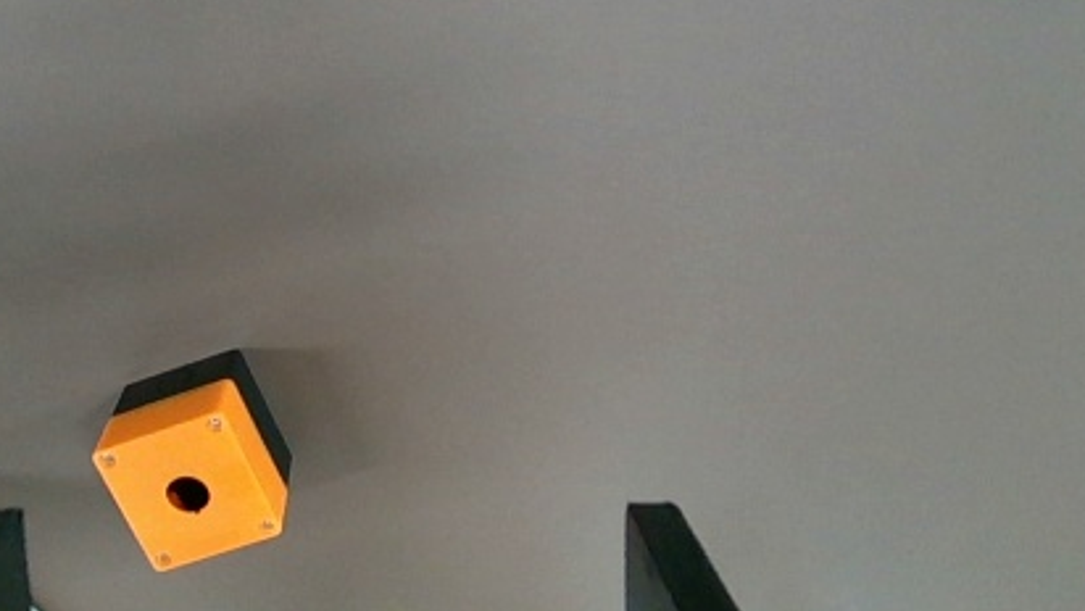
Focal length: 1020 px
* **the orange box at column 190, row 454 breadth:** 9.1 cm
